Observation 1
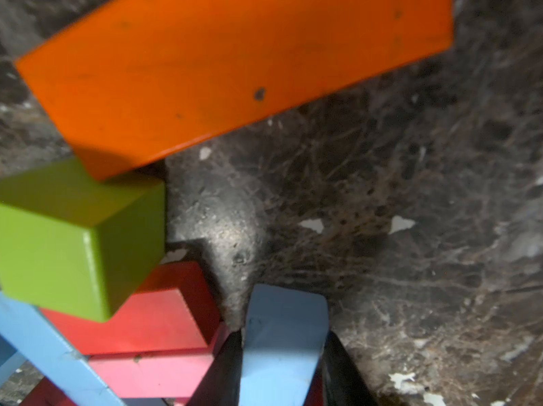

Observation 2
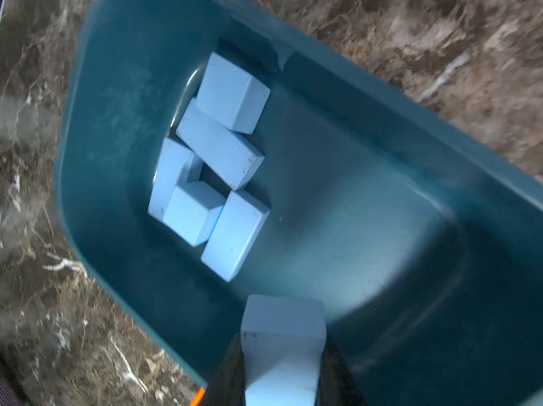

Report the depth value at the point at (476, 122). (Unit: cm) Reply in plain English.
It's about 12.0cm away.
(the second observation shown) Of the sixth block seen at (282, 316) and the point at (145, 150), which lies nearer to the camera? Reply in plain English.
The sixth block seen at (282, 316) is the nearer one.
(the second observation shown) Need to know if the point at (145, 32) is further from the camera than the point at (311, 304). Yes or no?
yes
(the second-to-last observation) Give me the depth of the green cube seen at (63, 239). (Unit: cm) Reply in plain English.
It's roughly 5.3cm from the lens.
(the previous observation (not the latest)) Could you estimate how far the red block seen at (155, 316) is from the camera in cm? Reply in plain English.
Its depth is about 8.3cm.
